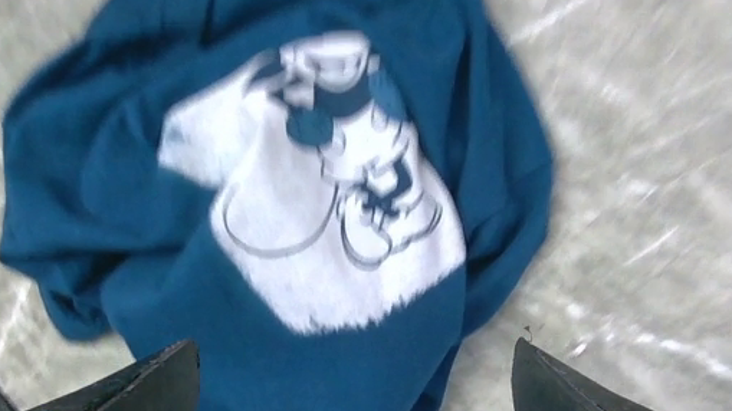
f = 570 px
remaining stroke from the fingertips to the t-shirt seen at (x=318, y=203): 9.2 cm
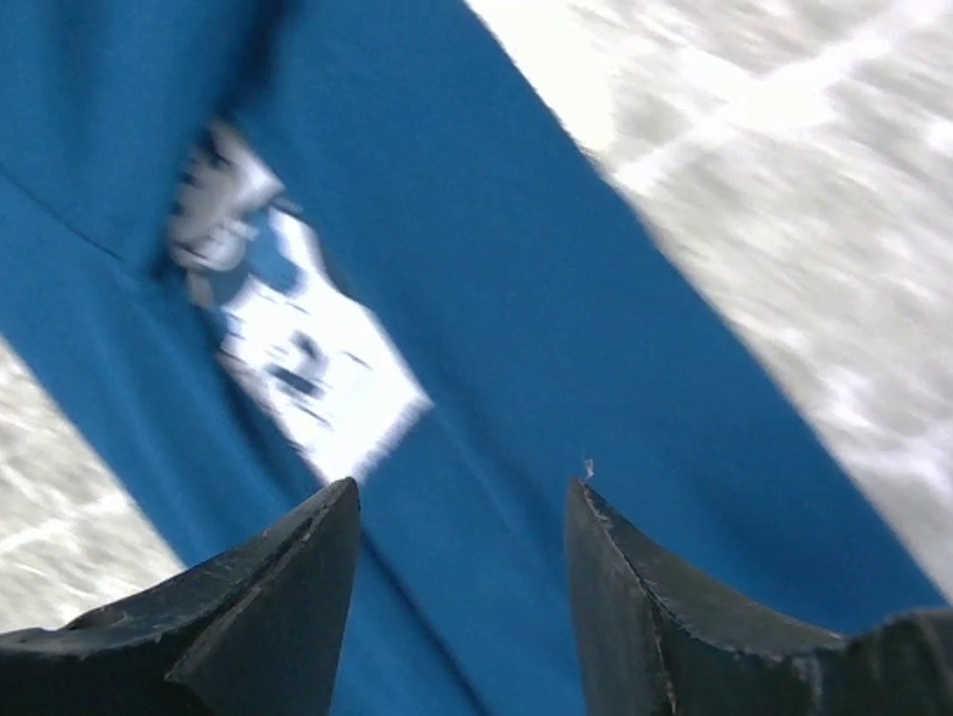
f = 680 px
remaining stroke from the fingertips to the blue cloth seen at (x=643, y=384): 7.1 cm
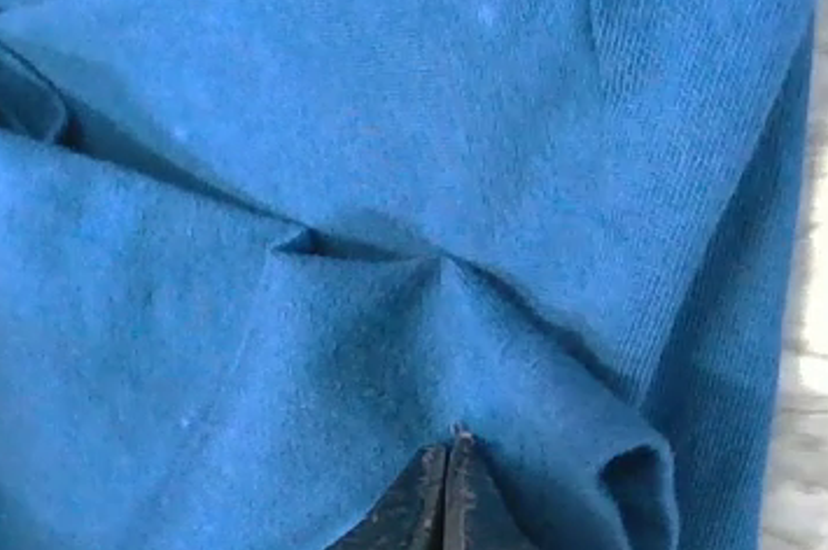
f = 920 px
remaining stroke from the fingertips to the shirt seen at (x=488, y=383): 0.6 cm
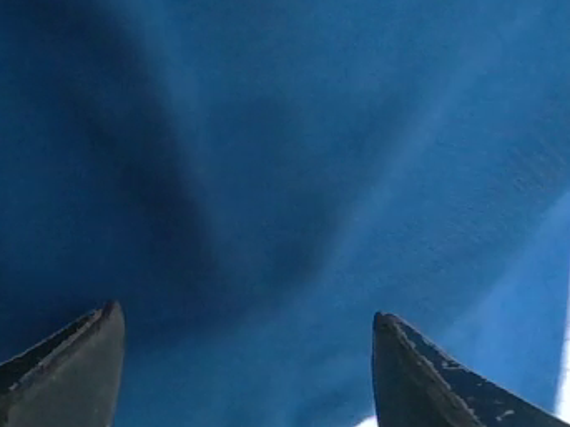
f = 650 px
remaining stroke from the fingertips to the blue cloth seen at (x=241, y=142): 3.5 cm
